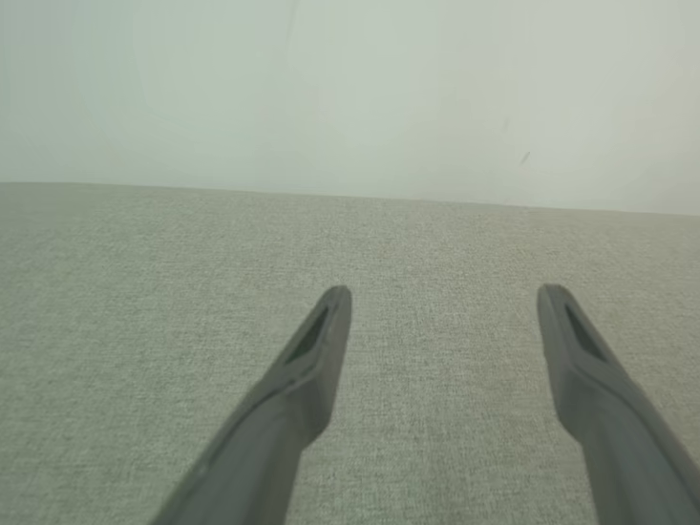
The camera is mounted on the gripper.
Based on this photo, what's the distance between the spot at (444, 243) and the spot at (0, 187)?
A: 792 millimetres B: 337 millimetres C: 517 millimetres D: 1214 millimetres

B: 337 millimetres

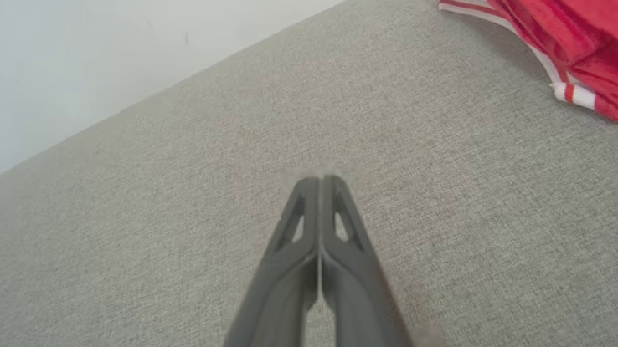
Based on this photo, what's the distance between the spot at (28, 100) and the spot at (438, 211)?
A: 414 millimetres B: 654 millimetres

B: 654 millimetres

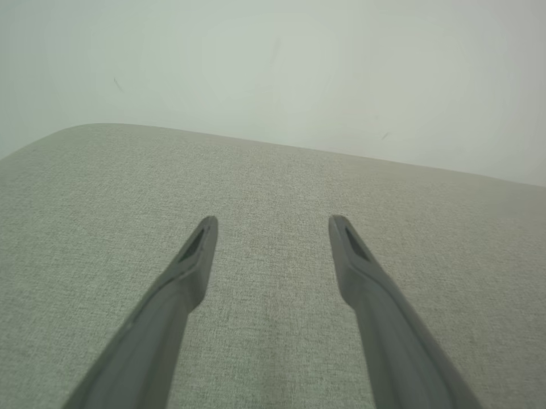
Based on this photo, what's the distance between the spot at (62, 179) and the spot at (447, 262)?
A: 1579 millimetres B: 625 millimetres C: 393 millimetres D: 994 millimetres

C: 393 millimetres

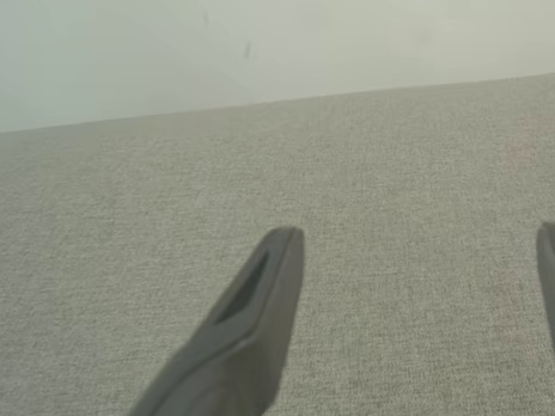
Based on this photo, what's the distance between the spot at (424, 381) and the spot at (103, 150)?
A: 961 millimetres B: 529 millimetres C: 291 millimetres D: 160 millimetres

C: 291 millimetres

